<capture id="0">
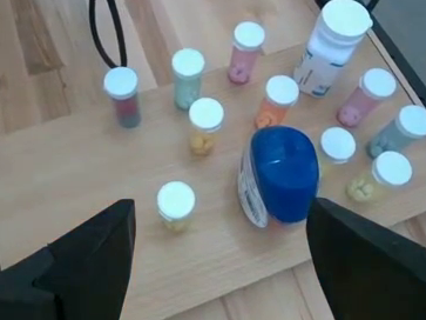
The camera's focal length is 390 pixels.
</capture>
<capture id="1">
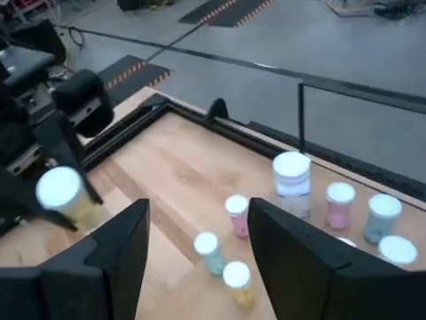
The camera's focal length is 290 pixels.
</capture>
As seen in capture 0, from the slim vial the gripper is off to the right.
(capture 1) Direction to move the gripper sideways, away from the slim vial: left.
